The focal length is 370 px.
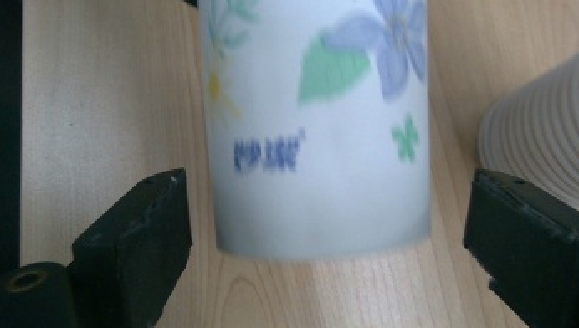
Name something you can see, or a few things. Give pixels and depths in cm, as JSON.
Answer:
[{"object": "cup", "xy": [318, 109], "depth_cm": 6.8}]

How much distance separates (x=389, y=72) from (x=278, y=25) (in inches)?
0.91

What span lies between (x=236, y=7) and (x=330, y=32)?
1.8cm

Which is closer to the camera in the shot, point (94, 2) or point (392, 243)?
point (392, 243)

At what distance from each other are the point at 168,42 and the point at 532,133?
0.630 ft

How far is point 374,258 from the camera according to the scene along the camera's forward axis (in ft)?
0.613

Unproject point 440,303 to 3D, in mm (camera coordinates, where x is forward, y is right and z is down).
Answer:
(185, 78, 72)

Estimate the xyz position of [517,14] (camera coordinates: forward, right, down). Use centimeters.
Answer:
(23.4, 14.9, -9.8)

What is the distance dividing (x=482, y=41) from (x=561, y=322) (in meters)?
0.205

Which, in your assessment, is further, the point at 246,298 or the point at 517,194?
the point at 246,298

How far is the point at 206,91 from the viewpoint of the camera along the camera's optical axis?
0.078 m

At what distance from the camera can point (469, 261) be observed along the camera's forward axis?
0.629 ft

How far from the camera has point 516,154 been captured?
0.179 metres

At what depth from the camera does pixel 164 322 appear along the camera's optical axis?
0.557 feet

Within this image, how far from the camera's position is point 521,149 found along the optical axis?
0.576 ft

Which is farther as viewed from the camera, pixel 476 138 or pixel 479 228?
pixel 476 138

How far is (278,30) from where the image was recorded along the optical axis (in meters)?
0.067

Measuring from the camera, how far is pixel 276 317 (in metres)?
0.175
